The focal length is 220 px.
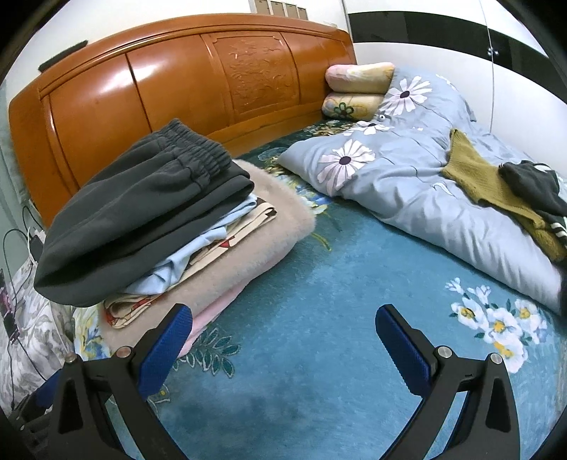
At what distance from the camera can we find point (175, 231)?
199 millimetres

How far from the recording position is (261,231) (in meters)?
0.267

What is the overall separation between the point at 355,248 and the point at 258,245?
0.568ft

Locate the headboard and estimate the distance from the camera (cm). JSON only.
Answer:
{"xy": [177, 88], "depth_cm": 48.6}

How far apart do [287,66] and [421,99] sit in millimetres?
560

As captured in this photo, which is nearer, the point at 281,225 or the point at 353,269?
the point at 281,225

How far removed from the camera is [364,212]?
41.4cm

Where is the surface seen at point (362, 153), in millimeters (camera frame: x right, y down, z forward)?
(178, -204, 438)

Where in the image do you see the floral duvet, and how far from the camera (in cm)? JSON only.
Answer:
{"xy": [407, 184], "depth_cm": 34.7}

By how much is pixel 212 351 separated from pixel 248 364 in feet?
0.177

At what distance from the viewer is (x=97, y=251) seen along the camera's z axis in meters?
0.152

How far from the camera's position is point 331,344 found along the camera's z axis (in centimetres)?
23.8

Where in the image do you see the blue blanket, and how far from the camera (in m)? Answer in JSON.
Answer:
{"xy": [318, 282], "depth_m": 0.310}

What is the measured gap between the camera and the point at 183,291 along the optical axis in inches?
8.57

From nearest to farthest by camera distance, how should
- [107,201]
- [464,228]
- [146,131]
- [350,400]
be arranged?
[107,201], [350,400], [464,228], [146,131]

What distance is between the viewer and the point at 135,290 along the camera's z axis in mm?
179

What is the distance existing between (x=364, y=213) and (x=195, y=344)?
0.377 m

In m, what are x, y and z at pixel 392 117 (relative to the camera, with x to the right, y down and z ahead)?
(0.385, -0.448, 0.604)

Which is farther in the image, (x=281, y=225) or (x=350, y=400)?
(x=281, y=225)

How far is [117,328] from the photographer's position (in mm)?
180
